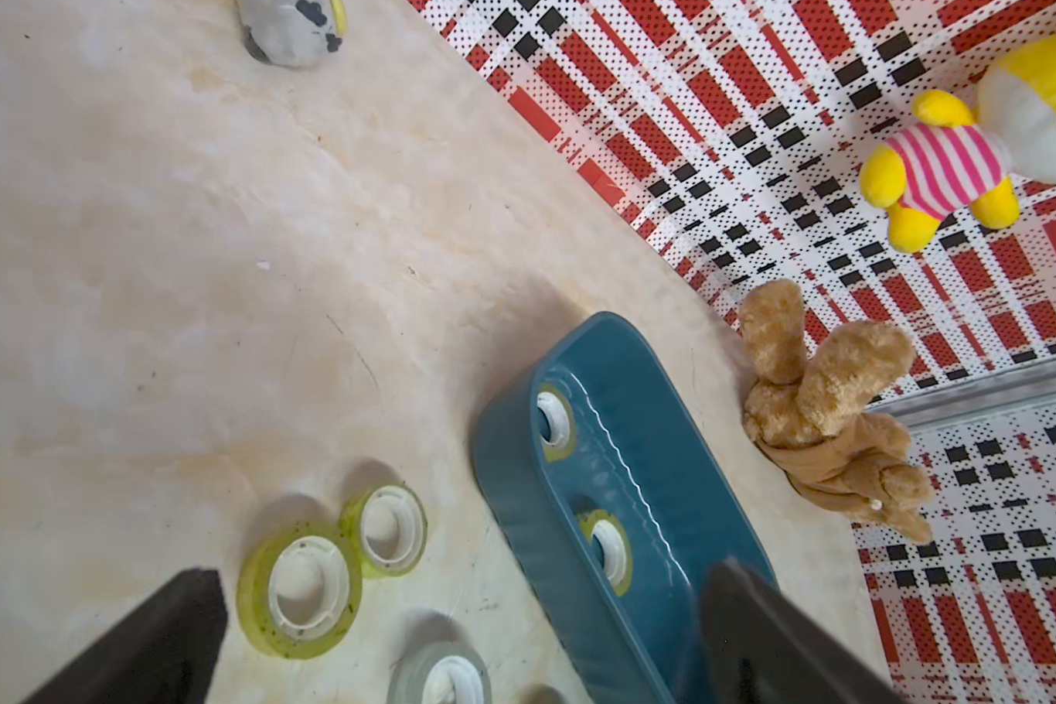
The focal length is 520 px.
In the frame, which way do you look from the tape roll @ [301, 573] to find the yellow plush toy @ [1048, 80]: down or up?
A) up
B) down
A
If the robot picked up the brown plush @ [836, 448] and carried it over to the yellow plush toy @ [1048, 80], would it move up or down in the image?
A) down
B) up
B
Is the tape roll @ [301, 573] narrow enough to go between the gripper's fingers at their full opening of 23 mm?
A) Yes
B) No
B
Pretend the robot grabs the brown plush @ [836, 448] and brings it to the tape roll @ [301, 573]. Does the gripper carry it left or right in the frame?
A) left
B) right
A
left or right: which way does the brown plush @ [836, 448] go to reach the yellow plush toy @ [1048, 80]?
A) right
B) left
A
How does the yellow plush toy @ [1048, 80] compare with the tape roll @ [301, 573] in distance from the camera? Pick closer or farther.
A) closer
B) farther
B
Against the brown plush @ [836, 448], is the tape roll @ [301, 573] farther from or nearer to the camera? Pick farther or closer.
A) farther
B) closer
B
